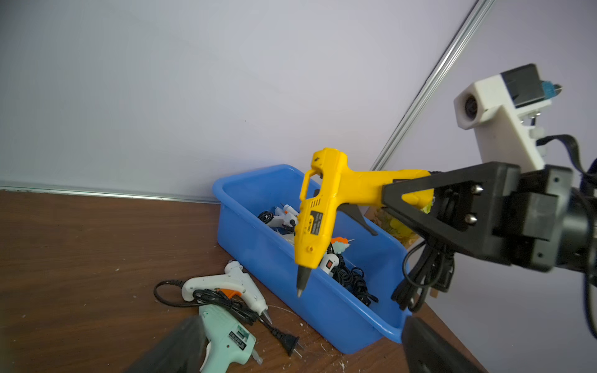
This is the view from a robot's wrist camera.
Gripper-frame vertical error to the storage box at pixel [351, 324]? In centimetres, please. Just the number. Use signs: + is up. -21.4
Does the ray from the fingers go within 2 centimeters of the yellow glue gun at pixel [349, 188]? no
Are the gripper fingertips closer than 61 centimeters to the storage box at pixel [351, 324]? yes
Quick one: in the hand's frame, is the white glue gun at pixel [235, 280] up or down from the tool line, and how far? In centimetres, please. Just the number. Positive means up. -18.3
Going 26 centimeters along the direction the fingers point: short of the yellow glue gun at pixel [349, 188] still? no
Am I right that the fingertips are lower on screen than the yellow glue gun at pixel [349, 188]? yes
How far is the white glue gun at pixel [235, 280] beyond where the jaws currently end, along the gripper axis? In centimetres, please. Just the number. 19.8
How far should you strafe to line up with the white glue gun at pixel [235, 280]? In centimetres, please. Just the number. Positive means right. -10.7
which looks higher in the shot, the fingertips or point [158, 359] the fingertips
